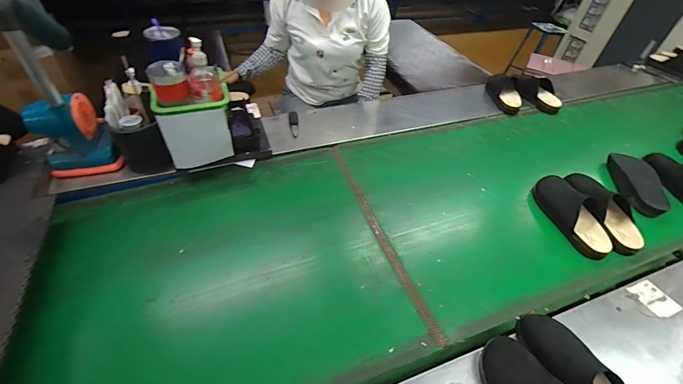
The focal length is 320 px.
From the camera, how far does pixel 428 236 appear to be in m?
0.901

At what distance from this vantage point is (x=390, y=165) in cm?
109.5

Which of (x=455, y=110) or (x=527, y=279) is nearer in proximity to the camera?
(x=527, y=279)

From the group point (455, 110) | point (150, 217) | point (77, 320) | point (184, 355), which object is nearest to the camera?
point (77, 320)

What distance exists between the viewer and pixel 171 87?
84.7cm

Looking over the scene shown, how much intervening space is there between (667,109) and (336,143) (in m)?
1.672

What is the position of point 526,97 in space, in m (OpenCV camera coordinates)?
(0.823, -0.423, 1.421)

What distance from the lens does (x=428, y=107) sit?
142.3 cm

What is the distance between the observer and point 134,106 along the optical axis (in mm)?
1075

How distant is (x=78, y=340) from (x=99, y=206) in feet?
1.307

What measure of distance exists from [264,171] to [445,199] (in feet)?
1.951

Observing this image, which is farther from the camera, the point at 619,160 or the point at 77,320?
the point at 619,160

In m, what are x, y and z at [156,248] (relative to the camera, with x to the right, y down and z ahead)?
(-0.497, 0.152, 0.855)

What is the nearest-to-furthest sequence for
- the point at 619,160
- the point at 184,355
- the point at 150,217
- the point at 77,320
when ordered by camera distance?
the point at 77,320 < the point at 184,355 < the point at 150,217 < the point at 619,160

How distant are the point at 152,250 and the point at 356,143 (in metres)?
0.729

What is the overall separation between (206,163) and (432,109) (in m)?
0.966

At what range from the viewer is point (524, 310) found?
2.449 feet

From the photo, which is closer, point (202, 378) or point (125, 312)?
point (125, 312)

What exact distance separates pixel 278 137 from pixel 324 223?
468 millimetres

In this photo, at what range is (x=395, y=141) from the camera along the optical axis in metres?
1.200

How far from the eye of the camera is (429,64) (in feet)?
5.823

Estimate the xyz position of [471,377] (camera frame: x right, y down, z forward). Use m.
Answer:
(0.257, 0.367, 0.632)

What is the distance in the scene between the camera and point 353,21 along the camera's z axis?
48.05 inches
